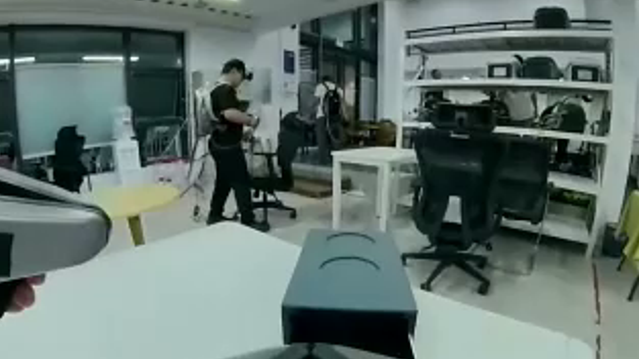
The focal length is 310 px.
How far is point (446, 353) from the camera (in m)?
0.345
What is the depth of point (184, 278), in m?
0.529
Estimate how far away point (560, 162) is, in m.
3.012
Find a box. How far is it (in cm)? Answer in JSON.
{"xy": [352, 282], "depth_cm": 38.1}
